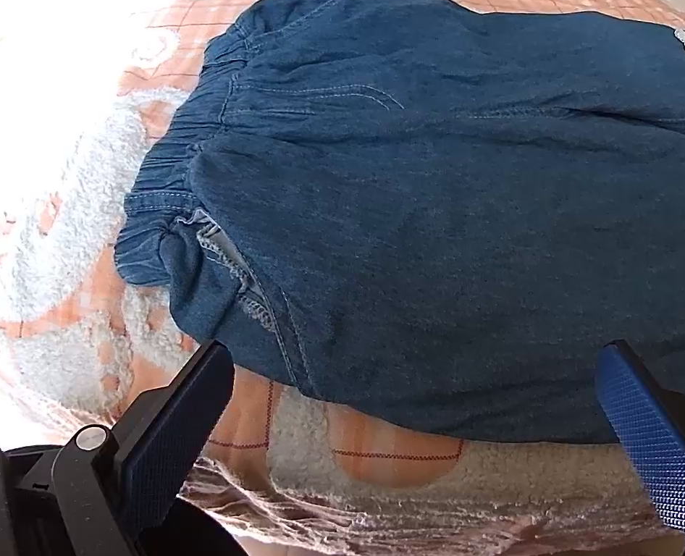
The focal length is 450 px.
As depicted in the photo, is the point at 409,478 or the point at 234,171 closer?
the point at 409,478

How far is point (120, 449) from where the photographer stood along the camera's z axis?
7.4 cm

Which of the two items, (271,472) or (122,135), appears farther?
(122,135)

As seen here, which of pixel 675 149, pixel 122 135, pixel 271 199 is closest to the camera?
pixel 271 199

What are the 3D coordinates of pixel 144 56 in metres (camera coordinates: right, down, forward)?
(-0.175, -0.178, 0.318)

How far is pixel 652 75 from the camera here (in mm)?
267

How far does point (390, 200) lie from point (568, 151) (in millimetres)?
105

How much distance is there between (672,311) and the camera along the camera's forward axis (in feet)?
0.510

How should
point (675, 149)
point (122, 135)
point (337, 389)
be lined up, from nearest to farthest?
point (337, 389) < point (675, 149) < point (122, 135)

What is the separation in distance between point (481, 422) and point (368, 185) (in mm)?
113

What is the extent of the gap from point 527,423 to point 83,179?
0.847 feet

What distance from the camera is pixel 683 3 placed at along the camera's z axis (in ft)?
1.338

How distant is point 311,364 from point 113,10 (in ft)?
1.554

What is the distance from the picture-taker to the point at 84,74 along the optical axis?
30.8 cm

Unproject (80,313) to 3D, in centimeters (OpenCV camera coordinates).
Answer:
(-12.9, 2.0, 19.1)

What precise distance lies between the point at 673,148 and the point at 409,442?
0.221 metres

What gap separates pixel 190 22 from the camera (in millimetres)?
348

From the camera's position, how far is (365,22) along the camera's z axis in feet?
0.844

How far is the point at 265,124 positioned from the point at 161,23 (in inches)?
9.83

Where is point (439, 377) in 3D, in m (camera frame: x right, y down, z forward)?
(0.034, 0.036, 0.153)

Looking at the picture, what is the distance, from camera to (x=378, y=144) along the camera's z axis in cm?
21.7

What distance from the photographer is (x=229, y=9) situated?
14.02 inches

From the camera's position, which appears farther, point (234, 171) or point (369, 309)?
point (234, 171)
